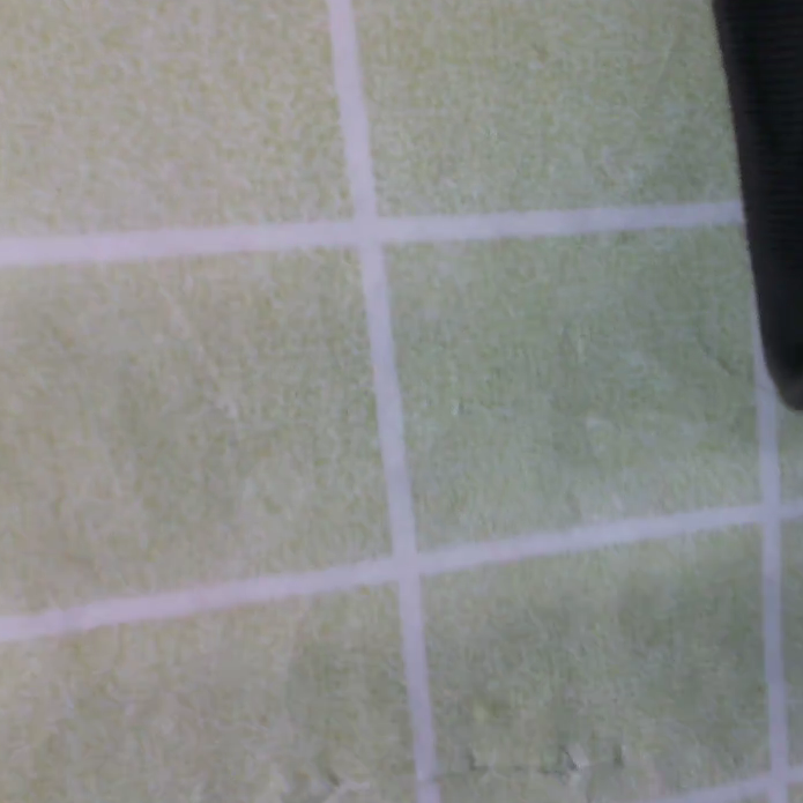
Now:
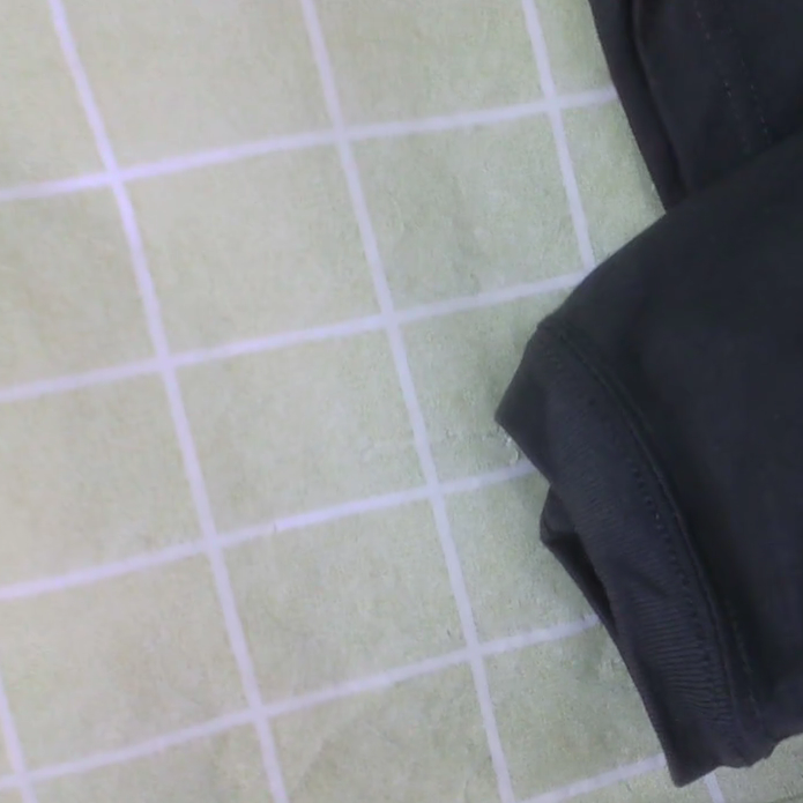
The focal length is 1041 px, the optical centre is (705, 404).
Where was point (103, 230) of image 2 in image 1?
out of view
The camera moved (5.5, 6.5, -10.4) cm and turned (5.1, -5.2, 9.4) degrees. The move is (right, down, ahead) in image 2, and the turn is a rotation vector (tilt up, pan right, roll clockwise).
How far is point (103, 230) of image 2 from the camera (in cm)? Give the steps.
In image 1: out of view, so can't triangulate
Depth ≈ 21.8 cm
